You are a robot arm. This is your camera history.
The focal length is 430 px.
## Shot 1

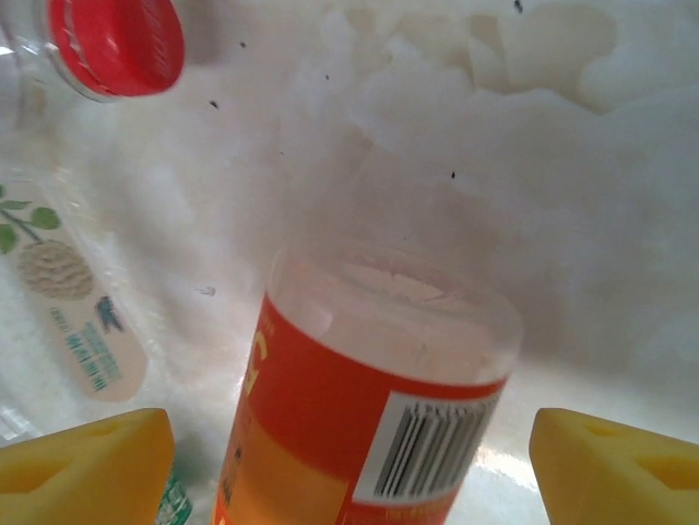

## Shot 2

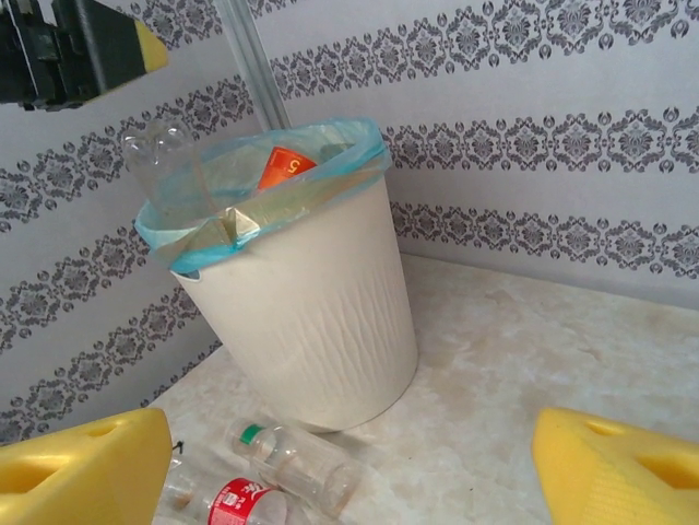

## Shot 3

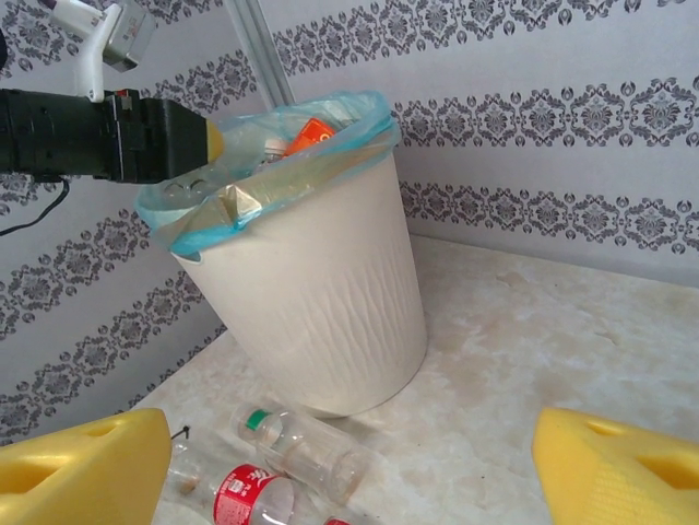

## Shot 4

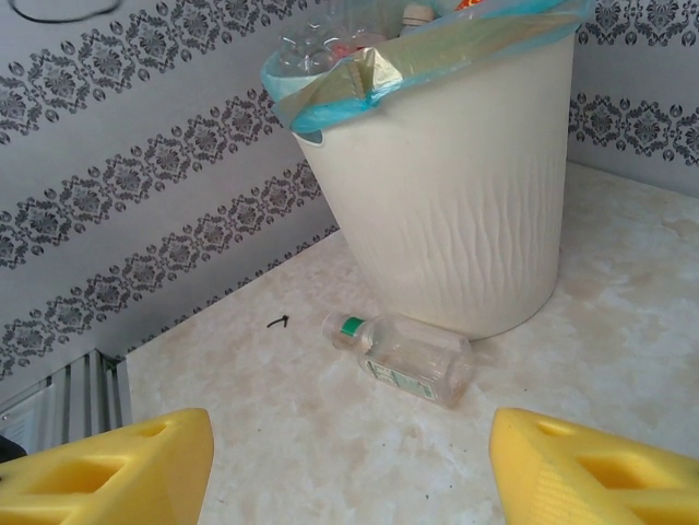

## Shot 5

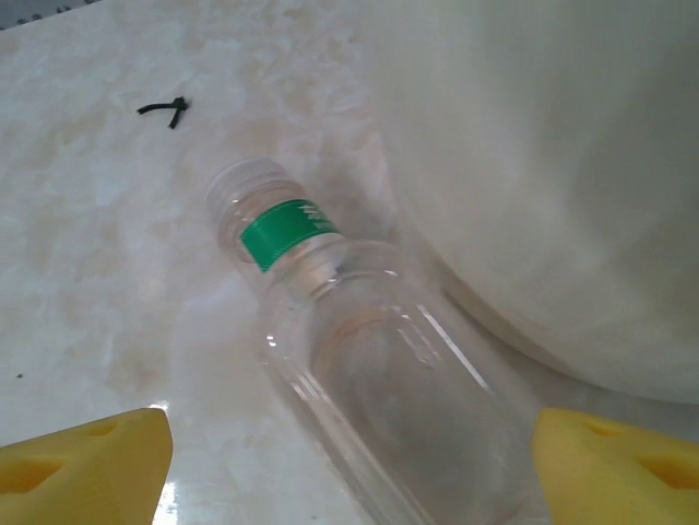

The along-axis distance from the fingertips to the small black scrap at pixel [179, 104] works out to 19cm.
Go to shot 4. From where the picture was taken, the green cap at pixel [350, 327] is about 46cm away.
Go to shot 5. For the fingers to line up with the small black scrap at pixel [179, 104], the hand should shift 10cm left.
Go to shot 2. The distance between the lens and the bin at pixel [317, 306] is 41cm.
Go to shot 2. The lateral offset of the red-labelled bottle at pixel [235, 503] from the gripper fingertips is 11cm left.
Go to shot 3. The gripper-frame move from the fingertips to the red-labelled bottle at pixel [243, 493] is 10cm left, 28cm down and 19cm forward.
